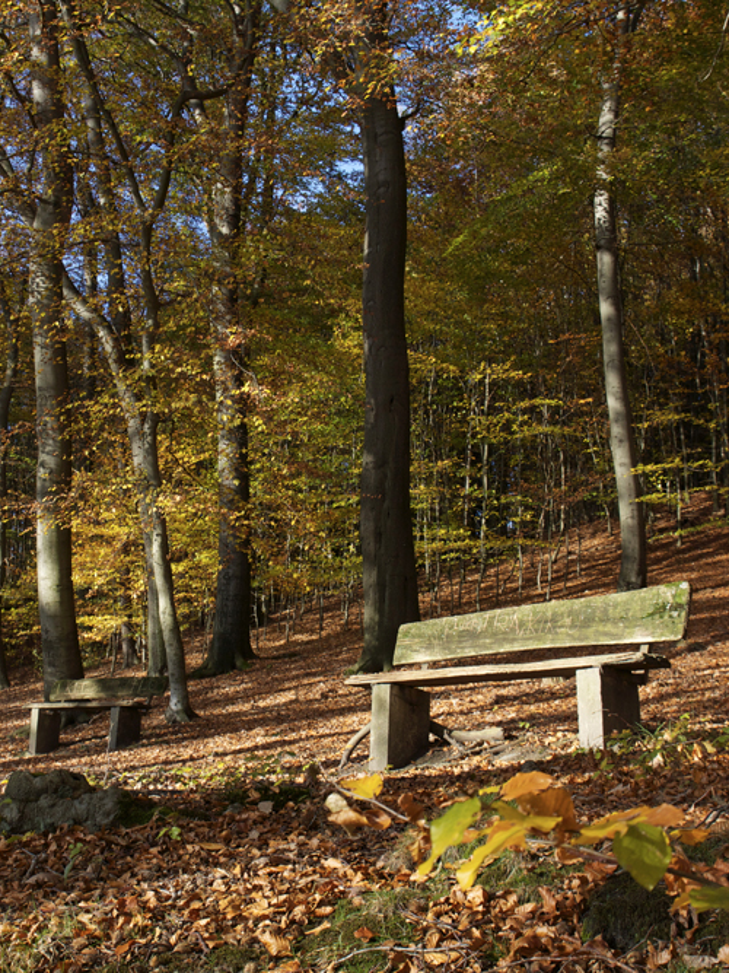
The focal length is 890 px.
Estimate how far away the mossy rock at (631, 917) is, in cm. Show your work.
Edges: (582, 918), (669, 918)
True size ≈ 25.1 cm
Apparent size = 669 - 582 = 87 px
Distance = focal length * true size / apparent size = 890 * 25.1 / 87 = 256.8 cm
